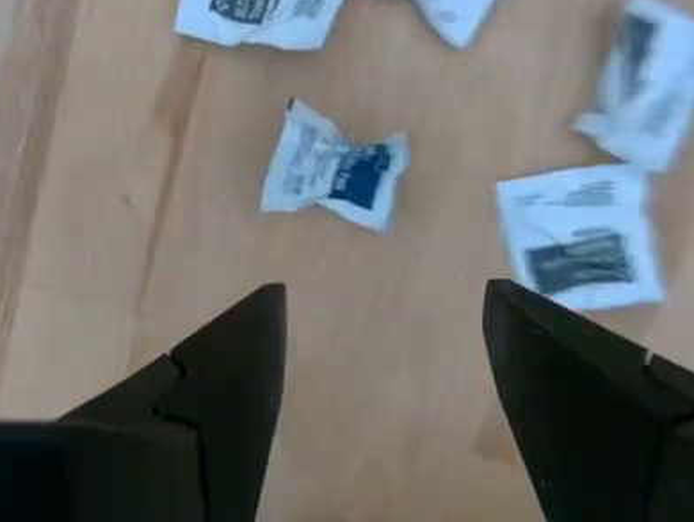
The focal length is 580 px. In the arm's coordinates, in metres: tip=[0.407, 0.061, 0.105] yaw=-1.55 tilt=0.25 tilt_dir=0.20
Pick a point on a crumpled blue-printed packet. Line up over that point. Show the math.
Crumpled blue-printed packet: pixel (333, 171)
Where the gripper would land: (368, 225)
Gap right in the image ≈ -0.014 m
Gap up in the image ≈ 0.019 m
Image right, in the arm's axes = (cos(yaw), sin(yaw)) = (cos(-1.55), sin(-1.55)) = (0.021, -1.000)
Image up, in the arm's axes = (-sin(yaw), cos(yaw)) = (1.000, 0.021)
Move = gap right * image right + gap up * image up = -0.014 * (0.021, -1.000) + 0.019 * (1.000, 0.021) = (0.019, 0.014) m
Target = tip + move = (0.407, 0.061) + (0.019, 0.014) = (0.426, 0.075) m
Length of the move = sqrt(0.019^2 + 0.014^2) = 0.024 m
Lined up already (within 0.02 m)? 0.024 >= 0.02, so no
